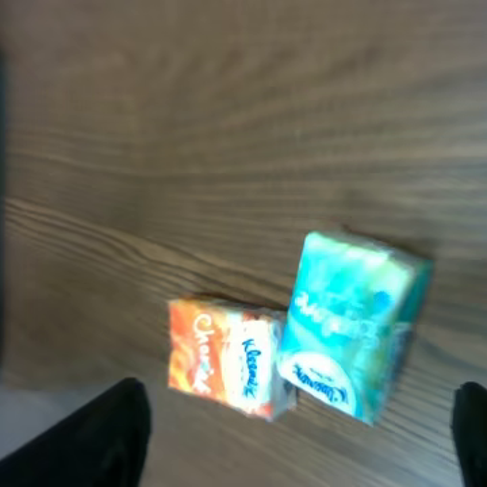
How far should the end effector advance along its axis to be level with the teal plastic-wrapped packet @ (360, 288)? Around 9cm.
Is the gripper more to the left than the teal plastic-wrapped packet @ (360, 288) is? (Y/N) Y.
